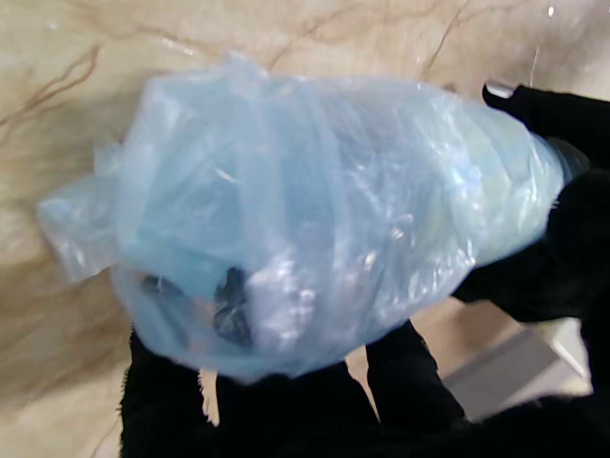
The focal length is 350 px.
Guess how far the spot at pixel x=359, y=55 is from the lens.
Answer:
It's about 6.1 inches away.
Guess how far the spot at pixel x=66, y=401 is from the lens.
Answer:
It's about 7.1 inches away.
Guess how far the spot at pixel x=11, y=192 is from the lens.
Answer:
It's about 4.7 inches away.
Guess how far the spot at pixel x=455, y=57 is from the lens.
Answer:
It's about 7.3 inches away.
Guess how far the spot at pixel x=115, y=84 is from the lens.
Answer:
It's about 4.6 inches away.
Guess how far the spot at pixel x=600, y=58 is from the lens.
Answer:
It's about 10.5 inches away.
